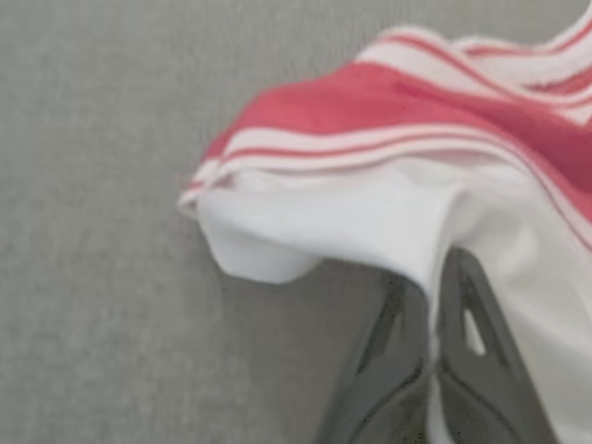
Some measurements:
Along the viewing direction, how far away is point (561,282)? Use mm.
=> 112 millimetres
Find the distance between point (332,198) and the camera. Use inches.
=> 5 inches
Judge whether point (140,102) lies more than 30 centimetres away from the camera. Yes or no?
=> no
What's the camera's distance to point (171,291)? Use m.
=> 0.17 metres
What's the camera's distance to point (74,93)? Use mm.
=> 216 millimetres
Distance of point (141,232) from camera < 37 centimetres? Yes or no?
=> yes
